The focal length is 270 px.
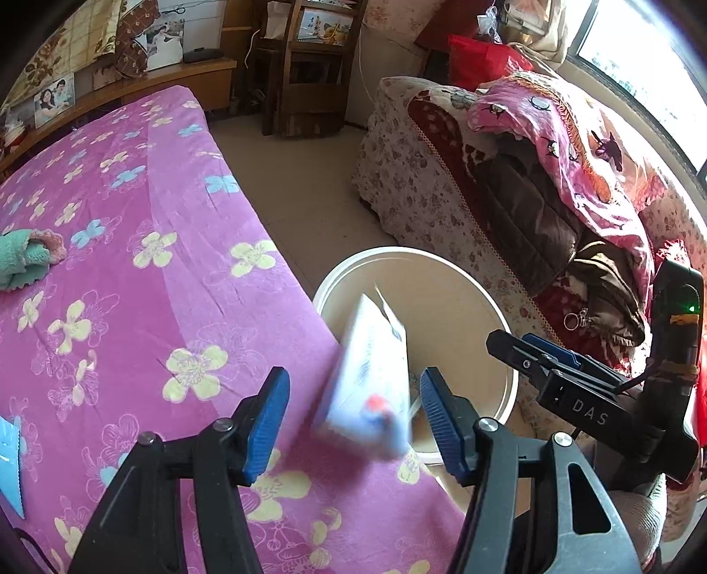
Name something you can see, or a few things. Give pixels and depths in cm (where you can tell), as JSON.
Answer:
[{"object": "bin", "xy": [458, 342], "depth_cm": 38.9}, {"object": "purple bed cover", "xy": [133, 264], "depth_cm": 15.0}, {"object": "flat white carton", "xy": [374, 375]}]

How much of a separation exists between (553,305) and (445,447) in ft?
1.645

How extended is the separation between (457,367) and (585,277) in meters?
0.325

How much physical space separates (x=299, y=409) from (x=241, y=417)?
0.059 m

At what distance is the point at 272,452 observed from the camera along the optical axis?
120 mm

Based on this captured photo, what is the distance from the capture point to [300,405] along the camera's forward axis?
13.8cm

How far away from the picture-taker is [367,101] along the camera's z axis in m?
1.154

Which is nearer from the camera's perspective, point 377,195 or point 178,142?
point 178,142

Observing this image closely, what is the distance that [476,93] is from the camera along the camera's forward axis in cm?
46.2

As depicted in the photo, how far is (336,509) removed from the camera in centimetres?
11.1

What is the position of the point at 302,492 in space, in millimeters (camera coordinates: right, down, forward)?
(-26, 96, 112)

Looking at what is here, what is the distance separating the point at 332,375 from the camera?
144mm

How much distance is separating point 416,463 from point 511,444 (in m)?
0.089

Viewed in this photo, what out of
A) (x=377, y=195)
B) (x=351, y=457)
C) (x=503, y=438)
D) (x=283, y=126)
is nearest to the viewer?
(x=503, y=438)

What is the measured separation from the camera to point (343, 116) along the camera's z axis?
1.142 m

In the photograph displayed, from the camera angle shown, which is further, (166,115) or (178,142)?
(166,115)

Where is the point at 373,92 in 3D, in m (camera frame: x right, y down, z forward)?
(0.108, -1.110, 1.108)

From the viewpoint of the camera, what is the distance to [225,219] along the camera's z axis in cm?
19.3
